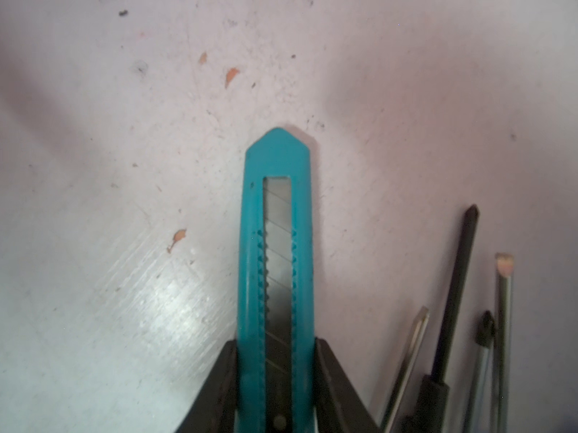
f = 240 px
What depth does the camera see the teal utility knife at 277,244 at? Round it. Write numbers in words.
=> Nine centimetres.
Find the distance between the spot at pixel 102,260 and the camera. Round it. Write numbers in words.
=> Nine centimetres.
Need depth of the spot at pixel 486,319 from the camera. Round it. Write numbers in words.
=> Ten centimetres.
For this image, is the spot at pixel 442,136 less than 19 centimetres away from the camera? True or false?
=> True.
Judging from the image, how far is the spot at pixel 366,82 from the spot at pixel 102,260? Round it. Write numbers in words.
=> Twelve centimetres.
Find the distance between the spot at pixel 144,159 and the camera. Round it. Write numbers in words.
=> Nine centimetres.
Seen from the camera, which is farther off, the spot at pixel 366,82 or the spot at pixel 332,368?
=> The spot at pixel 366,82.
